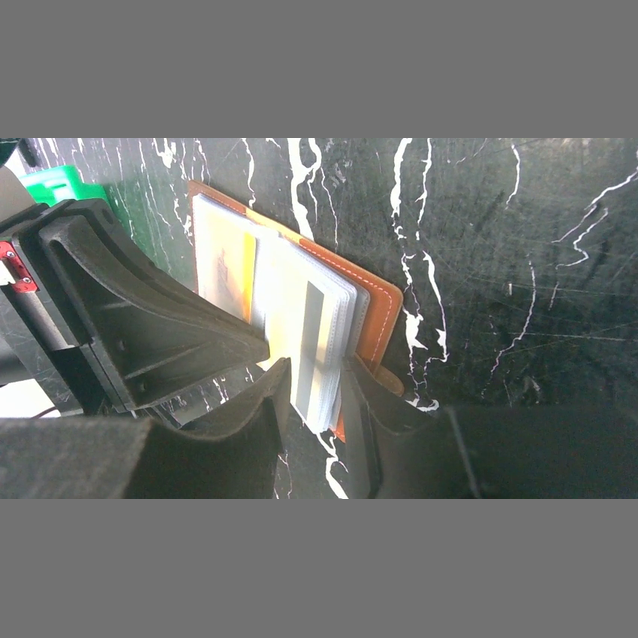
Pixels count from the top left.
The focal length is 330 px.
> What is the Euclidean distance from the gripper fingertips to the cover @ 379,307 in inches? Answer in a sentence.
The Euclidean distance from the gripper fingertips to the cover @ 379,307 is 1.7 inches.
